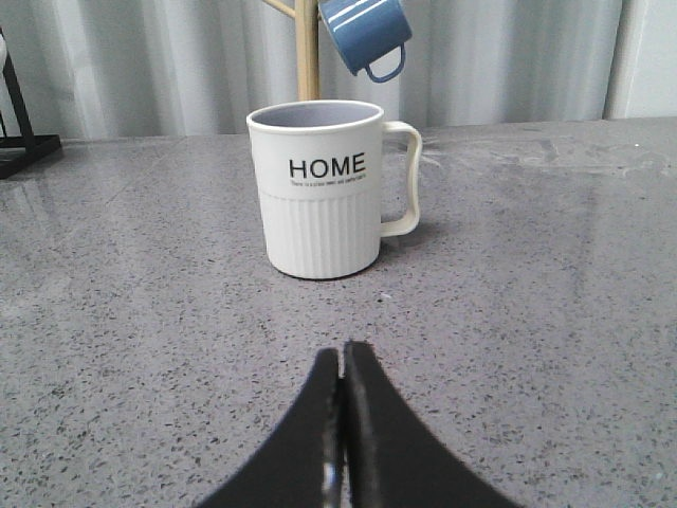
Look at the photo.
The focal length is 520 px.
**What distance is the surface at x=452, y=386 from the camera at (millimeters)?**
227 millimeters

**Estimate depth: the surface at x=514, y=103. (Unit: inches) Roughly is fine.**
26 inches

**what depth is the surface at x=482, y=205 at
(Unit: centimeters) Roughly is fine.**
42 centimeters

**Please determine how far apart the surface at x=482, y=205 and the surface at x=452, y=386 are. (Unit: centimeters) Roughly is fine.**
22 centimeters

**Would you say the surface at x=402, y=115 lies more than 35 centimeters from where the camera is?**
yes

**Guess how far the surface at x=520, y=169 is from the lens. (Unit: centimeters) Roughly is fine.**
49 centimeters

